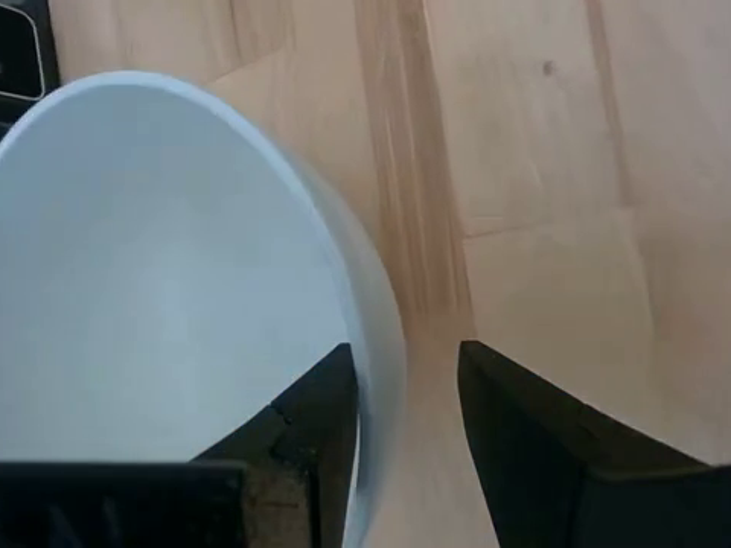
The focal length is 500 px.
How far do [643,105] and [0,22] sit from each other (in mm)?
263

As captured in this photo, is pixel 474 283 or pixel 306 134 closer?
pixel 474 283

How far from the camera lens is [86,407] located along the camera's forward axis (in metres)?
0.161

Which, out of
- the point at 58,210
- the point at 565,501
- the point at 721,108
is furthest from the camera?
the point at 58,210

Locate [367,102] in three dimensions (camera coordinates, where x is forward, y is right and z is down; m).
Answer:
(0.166, 0.001, -0.058)

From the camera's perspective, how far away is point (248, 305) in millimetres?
164

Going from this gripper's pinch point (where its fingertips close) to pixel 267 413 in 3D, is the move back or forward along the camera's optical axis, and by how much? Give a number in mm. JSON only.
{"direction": "back", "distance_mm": 39}

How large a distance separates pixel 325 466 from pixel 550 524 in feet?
0.103

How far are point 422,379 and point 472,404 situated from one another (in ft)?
0.226

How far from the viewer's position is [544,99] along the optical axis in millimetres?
140

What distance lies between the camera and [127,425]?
16.4 cm

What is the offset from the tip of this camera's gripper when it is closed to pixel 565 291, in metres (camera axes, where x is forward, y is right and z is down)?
(0.030, 0.048, -0.015)

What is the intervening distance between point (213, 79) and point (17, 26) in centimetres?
11.0

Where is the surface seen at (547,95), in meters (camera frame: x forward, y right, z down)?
(0.139, 0.051, -0.050)

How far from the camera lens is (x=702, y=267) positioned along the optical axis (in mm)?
124

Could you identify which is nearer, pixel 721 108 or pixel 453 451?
pixel 721 108

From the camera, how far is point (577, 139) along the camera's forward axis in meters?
0.136

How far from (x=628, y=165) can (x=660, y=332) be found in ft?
0.147

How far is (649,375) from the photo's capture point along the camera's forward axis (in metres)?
0.131

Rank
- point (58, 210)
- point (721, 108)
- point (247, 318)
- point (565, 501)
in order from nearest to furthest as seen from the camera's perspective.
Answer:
point (565, 501)
point (721, 108)
point (58, 210)
point (247, 318)

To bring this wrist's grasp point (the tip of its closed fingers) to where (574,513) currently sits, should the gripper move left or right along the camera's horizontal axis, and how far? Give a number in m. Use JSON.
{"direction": "right", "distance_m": 0.017}

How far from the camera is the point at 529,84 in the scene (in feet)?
0.464

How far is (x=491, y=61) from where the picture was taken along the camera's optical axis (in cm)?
14.6

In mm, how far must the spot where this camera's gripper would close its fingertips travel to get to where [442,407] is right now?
57

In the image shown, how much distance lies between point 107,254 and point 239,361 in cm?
5.6

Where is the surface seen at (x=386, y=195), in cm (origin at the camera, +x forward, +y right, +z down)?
(16.5, 0.7, -2.6)

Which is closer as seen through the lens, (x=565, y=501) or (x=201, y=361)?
(x=565, y=501)
